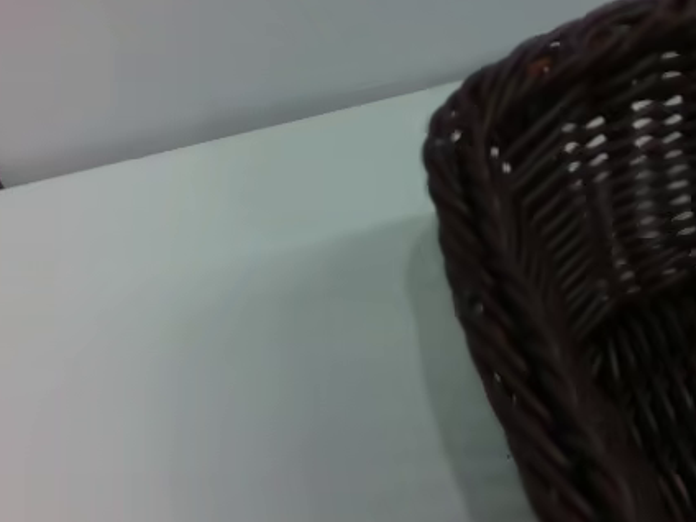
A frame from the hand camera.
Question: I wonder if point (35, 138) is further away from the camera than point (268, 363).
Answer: Yes

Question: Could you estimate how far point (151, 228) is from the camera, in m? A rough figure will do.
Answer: 0.39 m

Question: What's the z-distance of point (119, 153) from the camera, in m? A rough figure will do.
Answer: 0.42 m

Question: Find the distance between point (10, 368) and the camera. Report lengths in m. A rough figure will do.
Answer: 0.35 m

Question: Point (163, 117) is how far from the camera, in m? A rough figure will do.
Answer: 0.41 m

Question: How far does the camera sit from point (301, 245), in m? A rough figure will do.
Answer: 0.37 m

